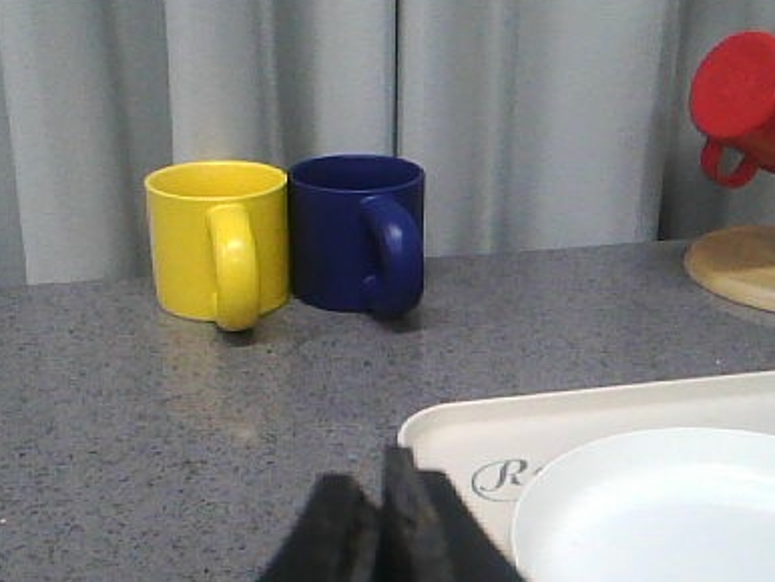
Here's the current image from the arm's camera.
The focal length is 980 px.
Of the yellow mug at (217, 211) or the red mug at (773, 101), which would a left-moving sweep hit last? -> The yellow mug.
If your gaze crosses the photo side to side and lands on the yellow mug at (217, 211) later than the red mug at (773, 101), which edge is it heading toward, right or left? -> Left.
